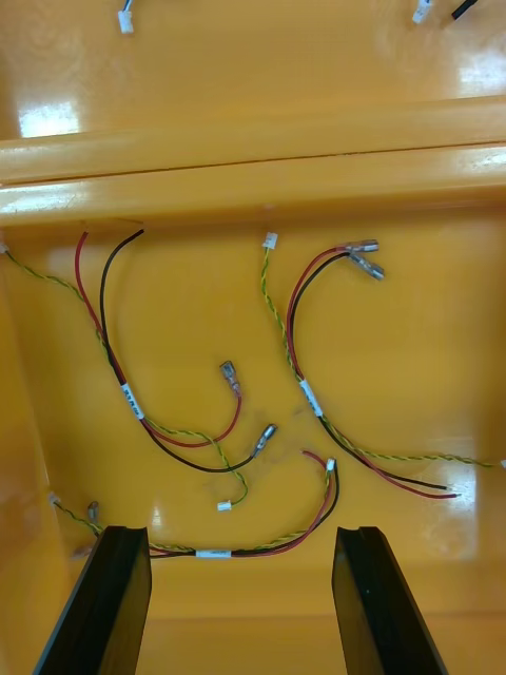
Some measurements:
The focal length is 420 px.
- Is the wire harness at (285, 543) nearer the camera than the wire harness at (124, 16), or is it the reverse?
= wire harness at (124, 16)
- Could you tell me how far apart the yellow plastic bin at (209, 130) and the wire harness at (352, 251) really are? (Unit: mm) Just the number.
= 103
